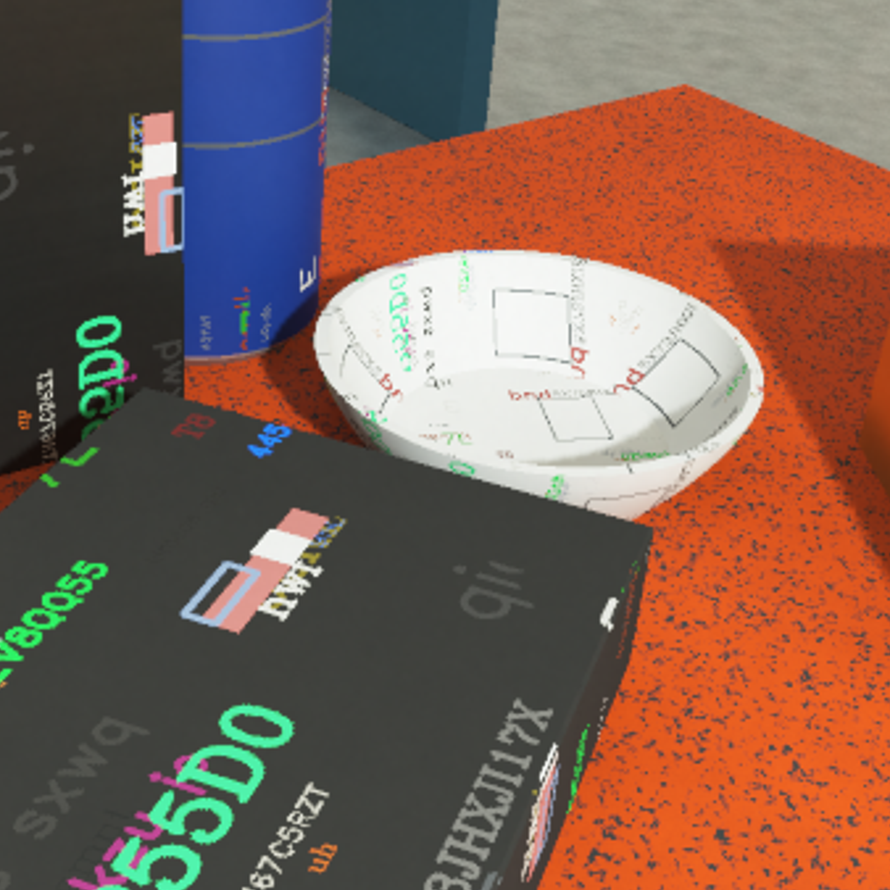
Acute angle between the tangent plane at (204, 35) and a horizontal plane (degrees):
90°
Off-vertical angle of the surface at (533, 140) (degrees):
90°
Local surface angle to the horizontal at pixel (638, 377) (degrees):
54°
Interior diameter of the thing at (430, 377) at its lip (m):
0.101 m
